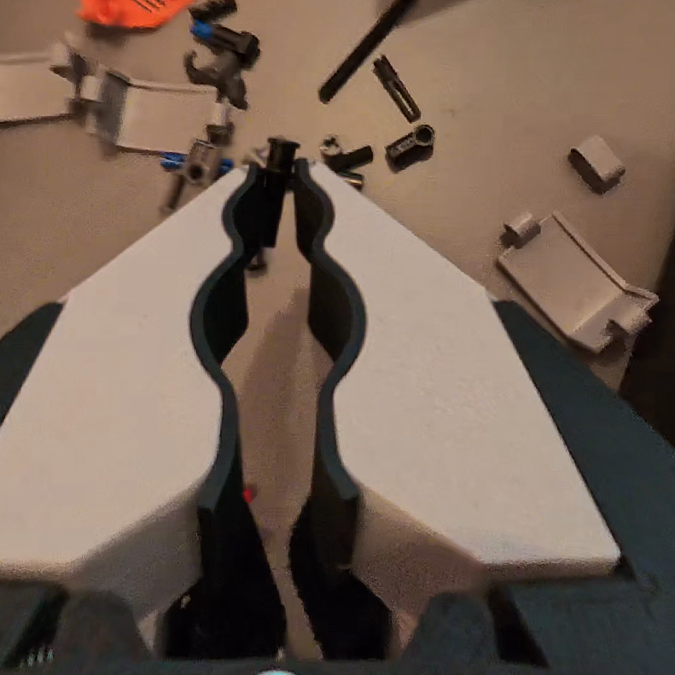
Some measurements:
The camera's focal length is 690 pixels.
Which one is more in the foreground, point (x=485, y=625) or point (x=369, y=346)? point (x=485, y=625)
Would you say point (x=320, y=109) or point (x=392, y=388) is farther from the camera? point (x=320, y=109)
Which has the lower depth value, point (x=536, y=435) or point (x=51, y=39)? point (x=536, y=435)
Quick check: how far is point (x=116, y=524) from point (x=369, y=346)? around 37 millimetres
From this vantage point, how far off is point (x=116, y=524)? around 68 millimetres
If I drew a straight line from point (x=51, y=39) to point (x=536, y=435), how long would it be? around 223 millimetres
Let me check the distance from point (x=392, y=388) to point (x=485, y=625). around 28 millimetres
